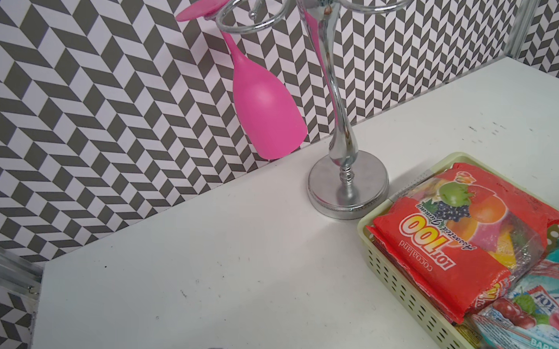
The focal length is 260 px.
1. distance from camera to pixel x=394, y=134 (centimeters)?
Maybe 53.5 centimeters.
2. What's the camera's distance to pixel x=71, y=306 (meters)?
Roughly 0.454 meters from the viewpoint.
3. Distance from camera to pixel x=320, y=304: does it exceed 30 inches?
No
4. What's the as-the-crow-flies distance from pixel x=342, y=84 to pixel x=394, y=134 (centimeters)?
Around 14.5 centimeters.
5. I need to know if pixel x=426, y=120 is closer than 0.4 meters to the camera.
No
